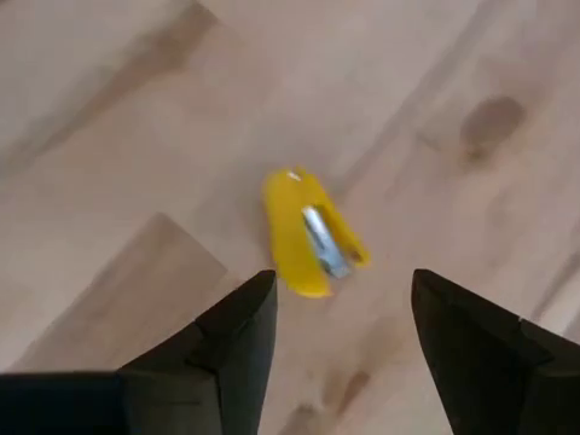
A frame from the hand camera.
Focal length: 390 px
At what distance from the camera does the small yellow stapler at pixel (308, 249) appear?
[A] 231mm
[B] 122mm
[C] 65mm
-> [B]
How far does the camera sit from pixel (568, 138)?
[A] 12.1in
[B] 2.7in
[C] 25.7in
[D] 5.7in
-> [D]
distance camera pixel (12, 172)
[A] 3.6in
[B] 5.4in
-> [B]
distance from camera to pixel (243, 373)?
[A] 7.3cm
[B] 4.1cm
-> [A]
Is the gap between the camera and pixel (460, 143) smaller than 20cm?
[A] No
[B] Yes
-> [B]
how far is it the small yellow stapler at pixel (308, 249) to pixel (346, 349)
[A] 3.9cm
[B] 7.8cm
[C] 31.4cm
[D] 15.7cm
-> [A]
